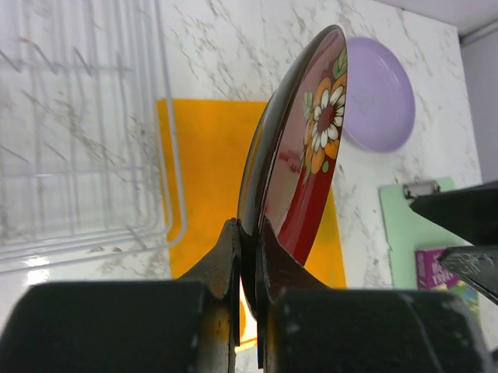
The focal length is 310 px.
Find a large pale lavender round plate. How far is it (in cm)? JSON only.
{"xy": [379, 116], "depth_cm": 53.6}
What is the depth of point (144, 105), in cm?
35.7
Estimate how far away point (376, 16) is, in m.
0.566
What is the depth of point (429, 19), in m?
0.646
